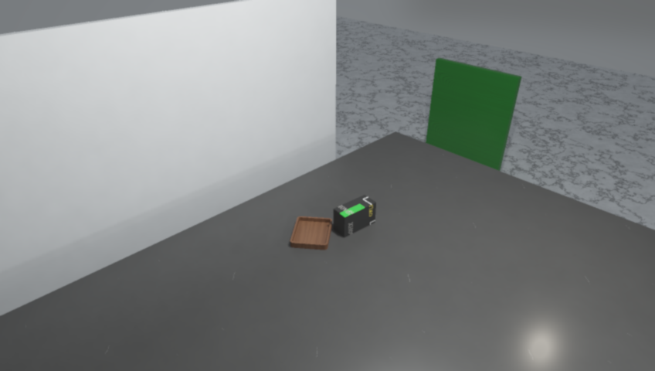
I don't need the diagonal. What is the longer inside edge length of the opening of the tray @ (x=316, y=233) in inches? 4 inches
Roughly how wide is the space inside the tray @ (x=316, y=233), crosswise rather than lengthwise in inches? 3 inches
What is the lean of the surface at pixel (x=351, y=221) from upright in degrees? 0°
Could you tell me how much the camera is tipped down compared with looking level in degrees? 32°
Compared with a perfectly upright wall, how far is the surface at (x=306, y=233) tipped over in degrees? 90°
